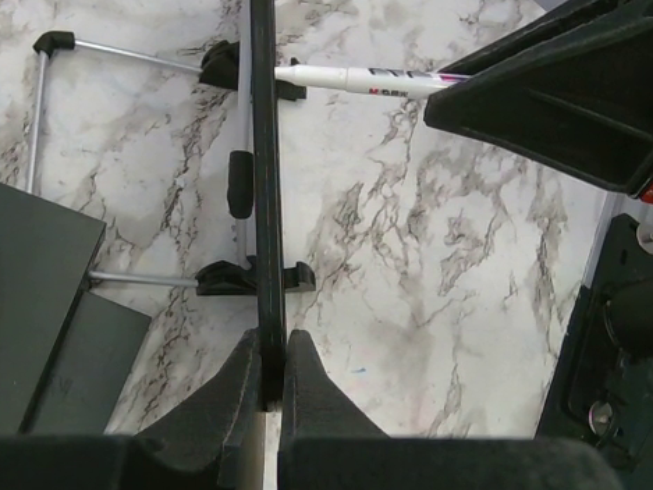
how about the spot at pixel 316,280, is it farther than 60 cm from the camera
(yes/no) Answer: No.
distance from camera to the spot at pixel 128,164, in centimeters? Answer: 33.4 cm.
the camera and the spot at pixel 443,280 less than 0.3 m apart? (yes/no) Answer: No.
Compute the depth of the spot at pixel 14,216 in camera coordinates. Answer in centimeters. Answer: 25.1 cm.
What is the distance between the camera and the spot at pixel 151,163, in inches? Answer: 13.4 in.
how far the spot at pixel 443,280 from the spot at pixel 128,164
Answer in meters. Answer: 0.233 m.
